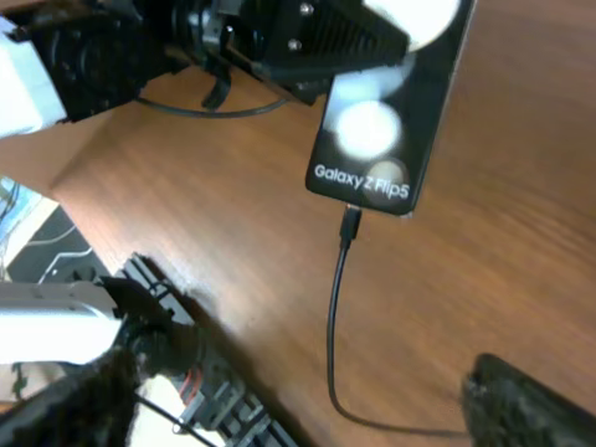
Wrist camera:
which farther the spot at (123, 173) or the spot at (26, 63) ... the spot at (123, 173)
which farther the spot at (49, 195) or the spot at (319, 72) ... the spot at (49, 195)
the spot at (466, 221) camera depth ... 45.1 centimetres
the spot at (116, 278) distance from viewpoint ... 42.9 centimetres
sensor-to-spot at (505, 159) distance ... 46.1 centimetres
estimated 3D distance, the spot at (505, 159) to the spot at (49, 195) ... 83.5 centimetres
